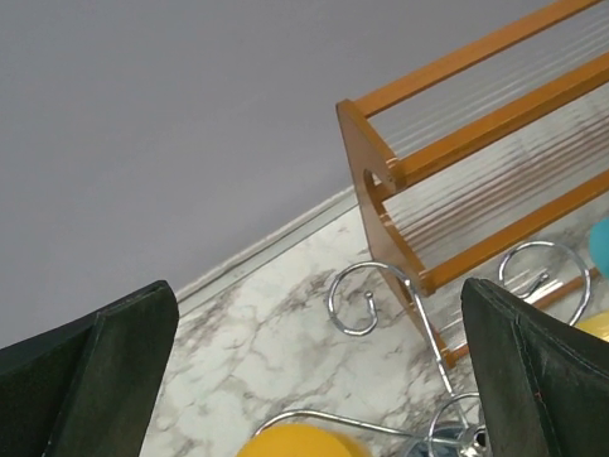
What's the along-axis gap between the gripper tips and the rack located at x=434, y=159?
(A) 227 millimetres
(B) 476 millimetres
A
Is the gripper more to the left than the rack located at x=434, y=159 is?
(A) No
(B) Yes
B
